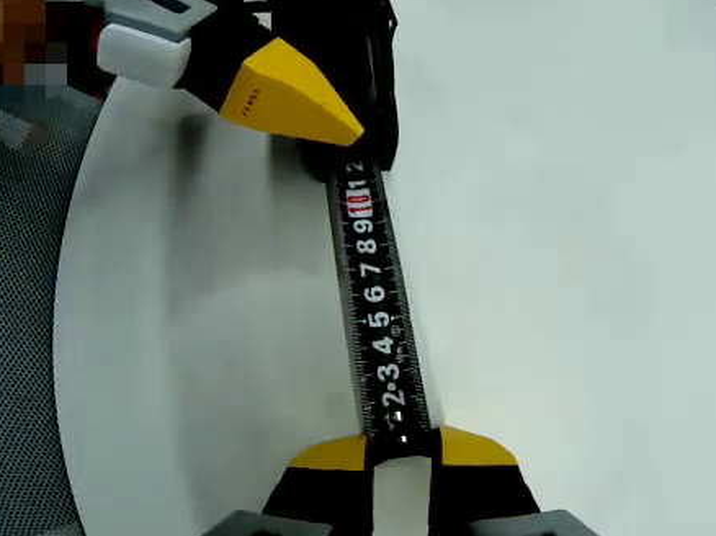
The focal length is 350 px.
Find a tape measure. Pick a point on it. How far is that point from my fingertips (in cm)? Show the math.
Where the fingertips would meet: pixel (415, 416), depth ≈ 12.5 cm
Tape measure: pixel (388, 378), depth ≈ 11.3 cm
Forward = object depth − fingertip depth = 11.3 − 12.5 = -1.2 cm
Right of the fingertips ≈ -1.0 cm
Down from the fingertips ≈ -2.1 cm
Straight-line distance = √(forward² + right² + down²) = √((-1.2)² + (-1.0)² + (-2.1)²) = 2.6 cm
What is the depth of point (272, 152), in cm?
16.3
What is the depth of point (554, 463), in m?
0.118
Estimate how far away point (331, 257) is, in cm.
14.5
